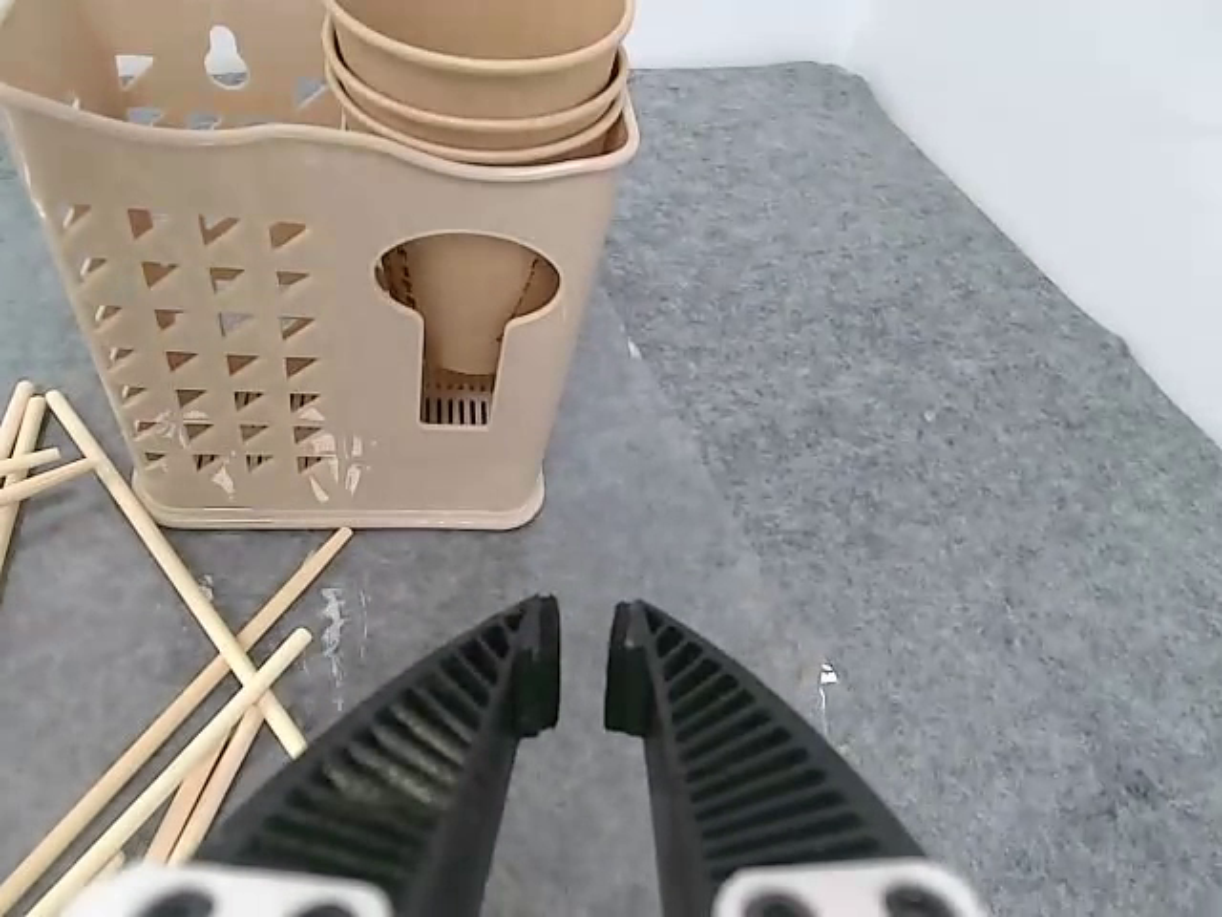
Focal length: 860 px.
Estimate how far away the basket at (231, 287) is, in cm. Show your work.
Physical size ≈ 13.7 cm
Opposite edges: (58, 262), (597, 265)
Size in pixels = √((597 - 58)² + (265 - 262)²) = 539 px
Depth = focal length × physical size / size in pixels = 860 × 13.7 / 539 = 21.9 cm
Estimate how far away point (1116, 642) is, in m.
0.371
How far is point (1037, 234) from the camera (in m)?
0.560
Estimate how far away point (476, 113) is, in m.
0.203
